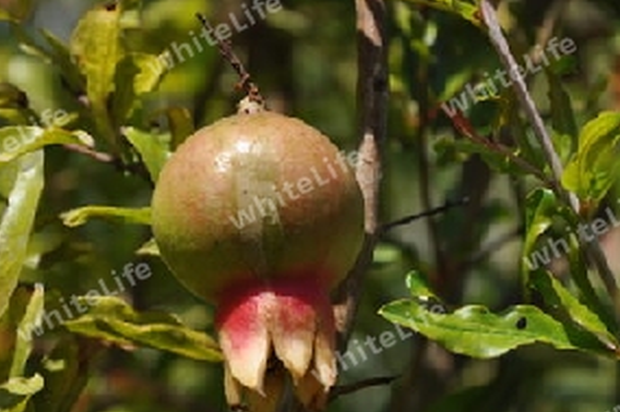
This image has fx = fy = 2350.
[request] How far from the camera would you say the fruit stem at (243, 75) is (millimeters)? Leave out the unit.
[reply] 571
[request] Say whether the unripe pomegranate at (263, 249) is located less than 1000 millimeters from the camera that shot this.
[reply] yes
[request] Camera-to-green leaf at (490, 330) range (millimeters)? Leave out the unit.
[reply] 556
